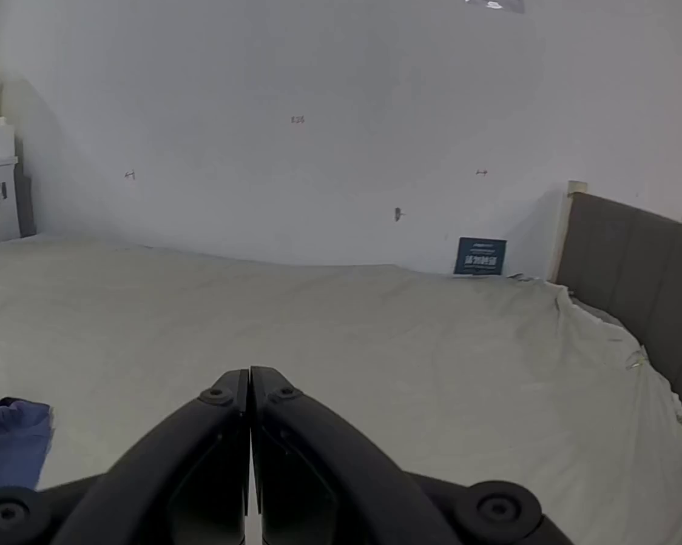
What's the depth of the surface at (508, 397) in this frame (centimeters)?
54.0cm
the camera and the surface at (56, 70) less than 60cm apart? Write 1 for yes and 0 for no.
0
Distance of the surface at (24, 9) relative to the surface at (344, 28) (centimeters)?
159.0cm
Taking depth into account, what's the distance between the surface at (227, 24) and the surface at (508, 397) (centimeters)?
127.7cm
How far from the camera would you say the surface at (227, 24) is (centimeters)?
90.4cm
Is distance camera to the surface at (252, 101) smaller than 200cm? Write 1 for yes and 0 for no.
1
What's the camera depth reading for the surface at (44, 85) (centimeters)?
95.1cm
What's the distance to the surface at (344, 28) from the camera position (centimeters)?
91.3cm
